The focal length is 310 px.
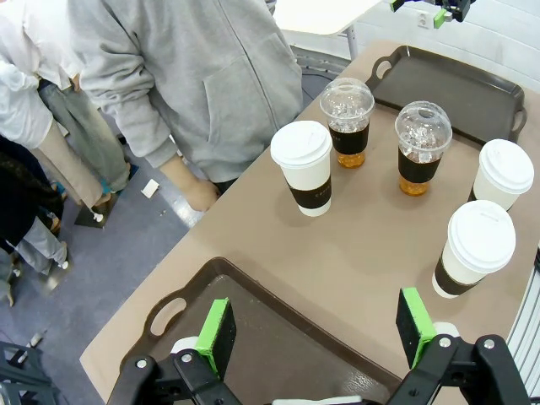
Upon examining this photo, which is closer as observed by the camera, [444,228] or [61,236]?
[444,228]

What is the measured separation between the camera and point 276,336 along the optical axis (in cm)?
44.4

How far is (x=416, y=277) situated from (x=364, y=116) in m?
0.270

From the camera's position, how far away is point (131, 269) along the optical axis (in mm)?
1678

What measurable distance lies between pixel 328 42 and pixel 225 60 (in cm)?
226.8

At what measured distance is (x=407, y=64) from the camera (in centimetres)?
72.7

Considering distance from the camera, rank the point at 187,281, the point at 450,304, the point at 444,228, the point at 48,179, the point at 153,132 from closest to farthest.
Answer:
the point at 450,304
the point at 444,228
the point at 187,281
the point at 153,132
the point at 48,179

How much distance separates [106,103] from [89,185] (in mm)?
1632

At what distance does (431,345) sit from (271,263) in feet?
1.450

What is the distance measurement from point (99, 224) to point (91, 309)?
621 millimetres

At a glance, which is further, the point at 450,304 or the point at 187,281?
the point at 187,281

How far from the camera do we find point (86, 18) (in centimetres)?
37.0

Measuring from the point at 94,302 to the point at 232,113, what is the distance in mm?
1623

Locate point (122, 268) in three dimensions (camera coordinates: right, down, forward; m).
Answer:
(-0.896, 0.376, 1.697)

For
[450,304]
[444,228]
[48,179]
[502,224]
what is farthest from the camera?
[48,179]

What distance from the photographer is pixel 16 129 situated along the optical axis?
1211 millimetres

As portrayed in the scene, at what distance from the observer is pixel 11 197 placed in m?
1.349

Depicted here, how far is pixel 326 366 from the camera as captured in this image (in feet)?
1.313

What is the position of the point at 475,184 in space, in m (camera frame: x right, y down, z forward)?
(0.302, -0.033, 0.378)

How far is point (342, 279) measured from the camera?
472 mm

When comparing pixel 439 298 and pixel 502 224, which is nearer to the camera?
pixel 502 224

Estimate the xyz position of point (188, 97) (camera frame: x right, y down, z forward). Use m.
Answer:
(-0.158, -0.213, 0.555)

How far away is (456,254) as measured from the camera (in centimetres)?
29.4
